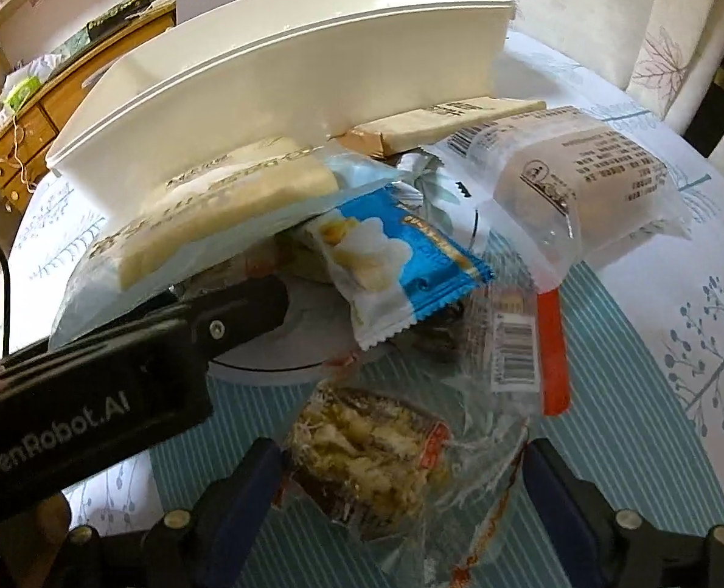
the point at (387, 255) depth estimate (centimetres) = 12.0
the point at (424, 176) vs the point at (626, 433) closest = point at (626, 433)
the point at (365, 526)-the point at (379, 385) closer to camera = point at (365, 526)
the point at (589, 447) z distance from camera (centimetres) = 11.7
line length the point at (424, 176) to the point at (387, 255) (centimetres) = 10.6
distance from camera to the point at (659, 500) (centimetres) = 9.7
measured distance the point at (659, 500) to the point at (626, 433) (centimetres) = 3.5
